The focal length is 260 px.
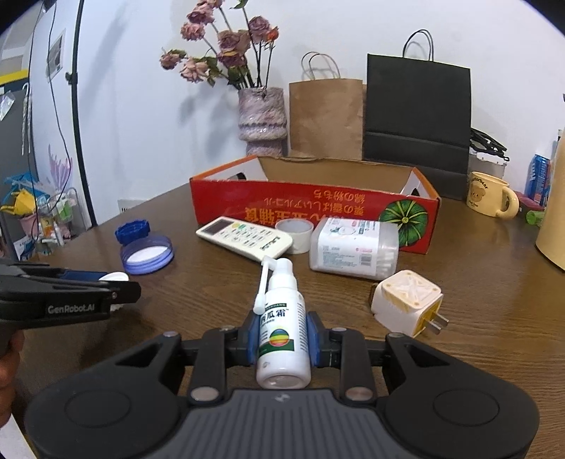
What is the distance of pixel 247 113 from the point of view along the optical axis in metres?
0.604

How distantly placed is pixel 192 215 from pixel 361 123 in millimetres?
455

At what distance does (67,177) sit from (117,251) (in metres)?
1.674

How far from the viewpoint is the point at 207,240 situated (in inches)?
12.97

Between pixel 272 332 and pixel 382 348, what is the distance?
0.173 feet

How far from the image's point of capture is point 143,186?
3.441 feet

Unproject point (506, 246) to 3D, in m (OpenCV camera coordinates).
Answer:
(0.353, -0.013, 0.305)

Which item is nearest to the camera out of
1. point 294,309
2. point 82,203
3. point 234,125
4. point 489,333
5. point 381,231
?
point 294,309

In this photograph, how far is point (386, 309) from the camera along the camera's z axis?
0.601 feet

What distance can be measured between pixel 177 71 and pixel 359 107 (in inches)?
26.67

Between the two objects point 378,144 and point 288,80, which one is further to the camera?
point 288,80

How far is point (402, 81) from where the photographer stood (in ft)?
1.469

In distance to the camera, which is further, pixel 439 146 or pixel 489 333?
pixel 439 146

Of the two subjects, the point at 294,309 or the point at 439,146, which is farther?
the point at 439,146

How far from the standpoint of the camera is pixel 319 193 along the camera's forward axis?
294 millimetres

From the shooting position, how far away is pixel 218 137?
807 mm

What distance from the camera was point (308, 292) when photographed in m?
0.233

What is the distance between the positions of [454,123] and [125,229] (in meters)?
0.674

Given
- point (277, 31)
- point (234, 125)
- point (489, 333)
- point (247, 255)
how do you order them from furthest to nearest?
1. point (234, 125)
2. point (277, 31)
3. point (247, 255)
4. point (489, 333)

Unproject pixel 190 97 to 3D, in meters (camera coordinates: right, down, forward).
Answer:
(-0.330, -0.559, 0.768)

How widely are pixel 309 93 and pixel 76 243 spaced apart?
635 millimetres

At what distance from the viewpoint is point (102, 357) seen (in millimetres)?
159

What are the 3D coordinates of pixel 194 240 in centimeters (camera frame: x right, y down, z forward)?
(-11.8, -1.9, 33.2)
